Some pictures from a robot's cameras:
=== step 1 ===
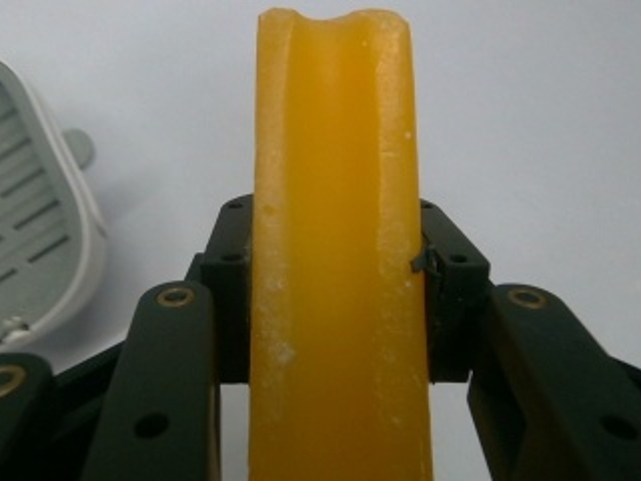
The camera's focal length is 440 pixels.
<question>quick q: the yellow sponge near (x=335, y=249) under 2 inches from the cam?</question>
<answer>Nope</answer>
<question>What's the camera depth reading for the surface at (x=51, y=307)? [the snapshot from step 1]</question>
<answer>~6.3 inches</answer>
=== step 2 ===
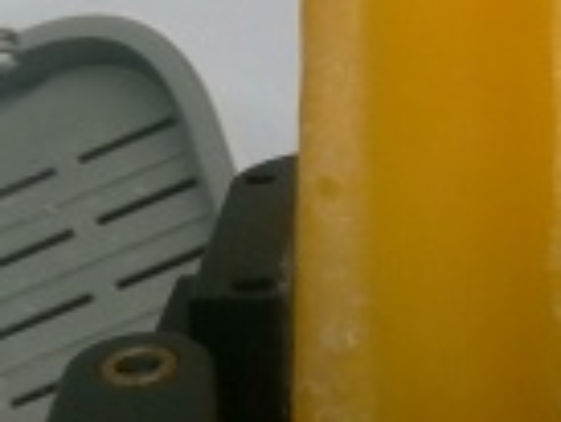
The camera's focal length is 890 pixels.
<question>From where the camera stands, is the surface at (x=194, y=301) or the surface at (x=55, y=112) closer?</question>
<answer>The surface at (x=194, y=301)</answer>
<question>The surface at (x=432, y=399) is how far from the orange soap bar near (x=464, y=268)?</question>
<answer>~0.5 inches</answer>
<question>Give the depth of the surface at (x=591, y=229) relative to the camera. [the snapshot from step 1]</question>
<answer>~10.2 inches</answer>
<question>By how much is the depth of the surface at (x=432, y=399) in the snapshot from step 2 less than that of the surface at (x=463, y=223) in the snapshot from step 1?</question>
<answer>6.6 inches</answer>
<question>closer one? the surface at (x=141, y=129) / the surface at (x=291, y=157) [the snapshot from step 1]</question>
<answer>The surface at (x=291, y=157)</answer>
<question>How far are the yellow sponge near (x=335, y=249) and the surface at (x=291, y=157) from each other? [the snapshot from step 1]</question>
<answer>~0.8 inches</answer>
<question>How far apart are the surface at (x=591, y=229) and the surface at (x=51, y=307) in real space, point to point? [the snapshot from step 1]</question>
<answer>~11.0 inches</answer>
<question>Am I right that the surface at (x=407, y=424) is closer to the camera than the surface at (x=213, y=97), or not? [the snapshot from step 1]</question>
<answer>Yep</answer>
